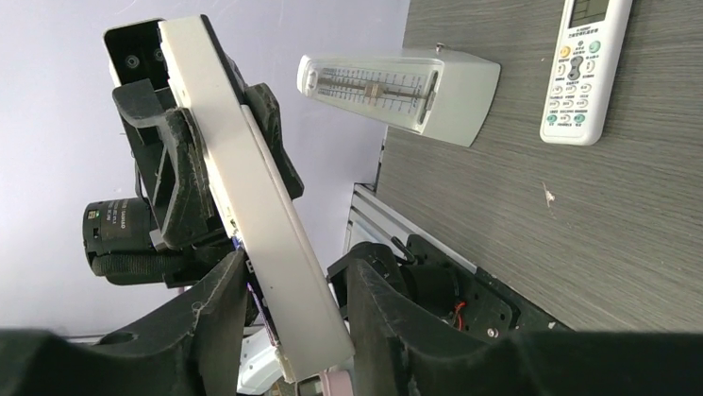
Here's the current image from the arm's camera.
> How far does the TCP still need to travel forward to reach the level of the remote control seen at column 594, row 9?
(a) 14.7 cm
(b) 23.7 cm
(b)
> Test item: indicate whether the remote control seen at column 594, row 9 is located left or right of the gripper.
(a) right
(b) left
(a)
